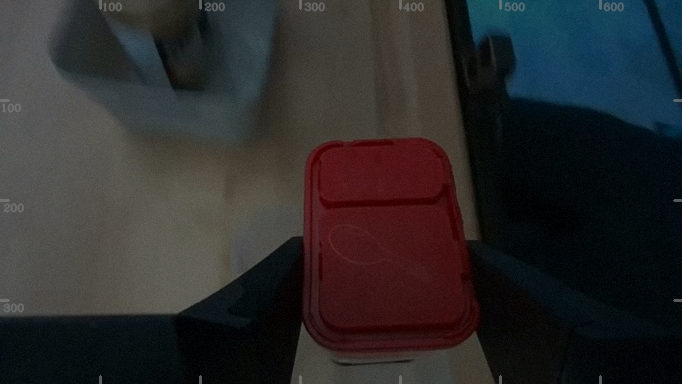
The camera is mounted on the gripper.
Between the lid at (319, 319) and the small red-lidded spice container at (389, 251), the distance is 1.0 inches.
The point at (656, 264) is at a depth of 14.2 inches.
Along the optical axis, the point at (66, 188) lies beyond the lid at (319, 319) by 7.5 inches.
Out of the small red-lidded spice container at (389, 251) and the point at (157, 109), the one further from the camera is the point at (157, 109).
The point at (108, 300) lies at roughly 10.3 inches from the camera.
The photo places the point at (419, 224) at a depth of 3.9 inches.
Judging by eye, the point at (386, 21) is 15.5 inches from the camera.
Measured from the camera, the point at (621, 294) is 13.4 inches away.
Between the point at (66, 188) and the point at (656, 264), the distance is 22.4 inches.
